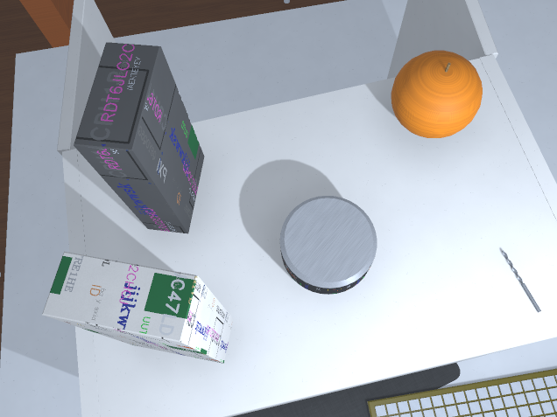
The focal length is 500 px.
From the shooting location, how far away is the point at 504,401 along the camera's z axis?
841 millimetres

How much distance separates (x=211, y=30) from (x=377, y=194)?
2.696 feet

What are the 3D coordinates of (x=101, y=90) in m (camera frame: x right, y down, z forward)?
(-0.121, -0.081, 0.340)

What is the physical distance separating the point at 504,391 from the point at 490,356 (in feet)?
0.197

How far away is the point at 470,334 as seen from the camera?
442 millimetres

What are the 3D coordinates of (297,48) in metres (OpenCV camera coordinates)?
(0.042, -0.362, 1.133)

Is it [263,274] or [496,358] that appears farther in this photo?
[496,358]

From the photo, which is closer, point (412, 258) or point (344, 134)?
point (412, 258)

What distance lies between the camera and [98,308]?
29.2 centimetres

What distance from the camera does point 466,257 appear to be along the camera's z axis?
0.466 m

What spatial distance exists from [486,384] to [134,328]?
745 millimetres

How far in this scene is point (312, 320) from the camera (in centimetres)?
45.1

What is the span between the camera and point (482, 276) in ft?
1.506

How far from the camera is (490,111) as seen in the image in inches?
20.42

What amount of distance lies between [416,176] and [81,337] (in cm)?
34.9

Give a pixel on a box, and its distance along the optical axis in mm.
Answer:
(142,136), 337 mm

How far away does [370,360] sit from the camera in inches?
17.21

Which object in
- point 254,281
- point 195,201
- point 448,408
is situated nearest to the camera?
point 254,281

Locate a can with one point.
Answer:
(327, 244)
